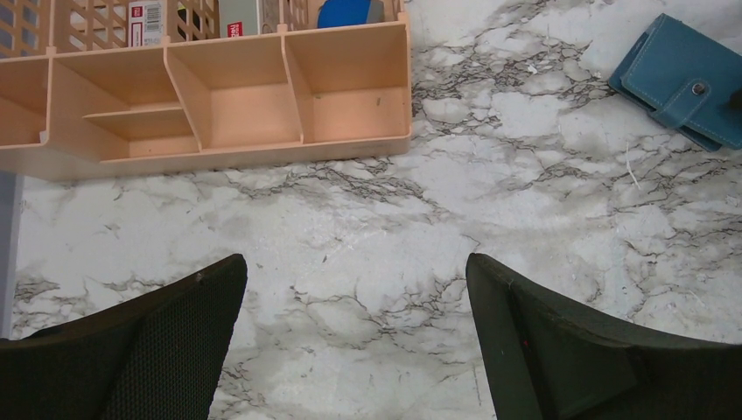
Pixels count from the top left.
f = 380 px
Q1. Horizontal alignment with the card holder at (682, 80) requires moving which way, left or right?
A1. right

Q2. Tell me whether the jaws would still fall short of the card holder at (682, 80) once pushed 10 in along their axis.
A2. no

